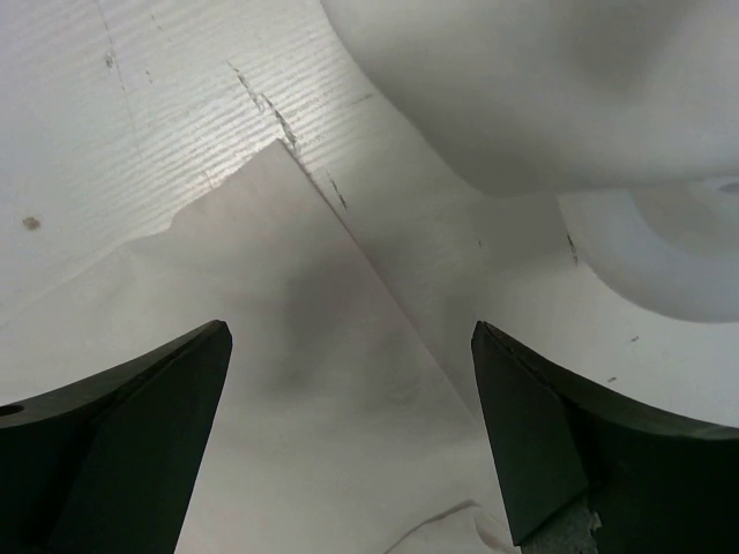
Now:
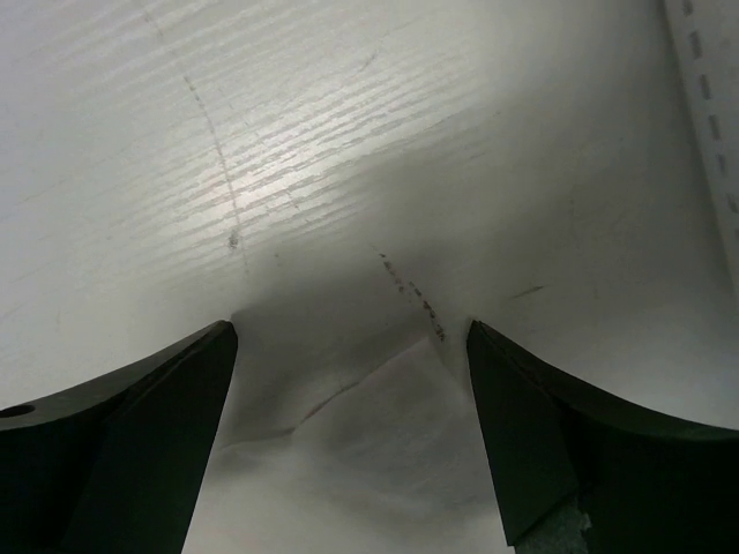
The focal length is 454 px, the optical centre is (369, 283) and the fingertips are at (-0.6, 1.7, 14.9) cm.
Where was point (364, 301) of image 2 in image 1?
[225, 112]
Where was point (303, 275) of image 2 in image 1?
[171, 87]
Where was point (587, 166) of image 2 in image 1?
out of view
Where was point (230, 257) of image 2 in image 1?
[108, 75]
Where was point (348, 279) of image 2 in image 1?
[209, 91]
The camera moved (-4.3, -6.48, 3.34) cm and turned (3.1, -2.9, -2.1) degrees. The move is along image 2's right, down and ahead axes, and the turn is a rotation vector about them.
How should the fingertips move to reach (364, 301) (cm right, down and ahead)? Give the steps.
Same point in image 1: (225, 112)
Lens distortion: small
Without the rotation = (225, 112) rotated by (-3.1, 2.9, 2.1) degrees = (258, 137)
Shift in y = 137 - 301 = -164 px
Pixels from centre = 137 - 283 = -146 px
Depth = (focal length * move down - pixels from centre * move ahead) / shift = (454 * (-6.48) - (-146) * 3.34) / (-164) = (-2941.92 - (-487.64)) / (-164) = -2454.28 / (-164) = 15.0 cm
Right of the camera = (x - centre x) * depth / focal length = (364 - 369) * 15.0 / 454 = -0.2 cm
Down from the camera = (y - centre y) * depth / focal length = (301 - 283) * 15.0 / 454 = 0.6 cm
From the fingertips = (right, down, depth) - fingertips = (-0.2, 0.6, 15.0) - (-0.6, 1.7, 14.9) = (0.4, -1.1, 0.1) cm
Between the fingers? maybe
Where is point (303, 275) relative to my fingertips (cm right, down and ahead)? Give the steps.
Same point in image 1: (171, 87)
Lens distortion: small
Without the rotation = (171, 87) rotated by (-3.1, 2.9, 2.1) degrees = (208, 113)
Shift in y = 113 - 275 = -162 px
Pixels from centre = 113 - 283 = -170 px
Depth = (focal length * move down - pixels from centre * move ahead) / shift = (454 * (-6.48) - (-170) * 3.34) / (-162) = (-2941.92 - (-567.8)) / (-162) = -2374.12 / (-162) = 14.7 cm
Right of the camera = (x - centre x) * depth / focal length = (303 - 369) * 14.7 / 454 = -2.1 cm
Down from the camera = (y - centre y) * depth / focal length = (275 - 283) * 14.7 / 454 = -0.3 cm
From the fingertips = (right, down, depth) - fingertips = (-2.1, -0.3, 14.7) - (-0.6, 1.7, 14.9) = (-1.5, -2.0, -0.2) cm
Between the fingers? maybe
